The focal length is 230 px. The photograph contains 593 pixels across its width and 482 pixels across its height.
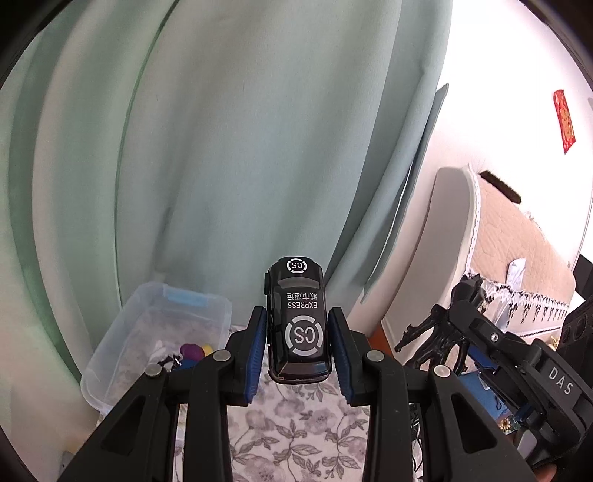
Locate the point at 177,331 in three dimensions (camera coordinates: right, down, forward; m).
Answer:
(-0.306, 0.199, 0.508)

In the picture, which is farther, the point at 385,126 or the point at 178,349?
the point at 178,349

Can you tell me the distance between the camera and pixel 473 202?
1.117 feet

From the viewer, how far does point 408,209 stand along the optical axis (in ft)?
1.64

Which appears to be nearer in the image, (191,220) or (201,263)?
(191,220)

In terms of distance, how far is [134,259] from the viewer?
0.41 meters

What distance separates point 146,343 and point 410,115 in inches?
30.29

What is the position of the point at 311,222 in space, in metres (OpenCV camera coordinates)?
(0.030, -0.060, 0.426)

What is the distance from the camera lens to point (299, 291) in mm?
114

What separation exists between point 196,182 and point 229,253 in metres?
0.16

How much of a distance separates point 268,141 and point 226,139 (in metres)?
0.07

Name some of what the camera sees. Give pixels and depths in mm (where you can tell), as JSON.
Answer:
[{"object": "floral-clothed bench", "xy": [296, 437], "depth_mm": 346}, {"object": "clear container", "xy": [111, 356]}, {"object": "black toy car", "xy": [298, 325], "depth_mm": 102}]

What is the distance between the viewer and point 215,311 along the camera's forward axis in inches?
17.72

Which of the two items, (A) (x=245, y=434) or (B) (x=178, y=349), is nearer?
(A) (x=245, y=434)

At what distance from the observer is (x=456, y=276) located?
1.232 feet

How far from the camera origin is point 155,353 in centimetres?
42.8

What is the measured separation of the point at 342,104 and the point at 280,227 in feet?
0.89

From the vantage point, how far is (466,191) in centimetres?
36.2
